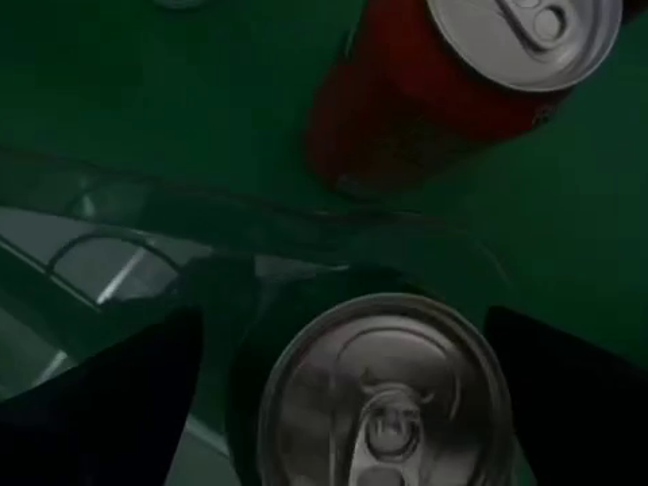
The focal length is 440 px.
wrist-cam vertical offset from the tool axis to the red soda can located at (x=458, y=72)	0.058 metres up
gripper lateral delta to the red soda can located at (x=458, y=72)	0.029 metres to the right
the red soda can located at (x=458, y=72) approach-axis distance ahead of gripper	0.020 metres
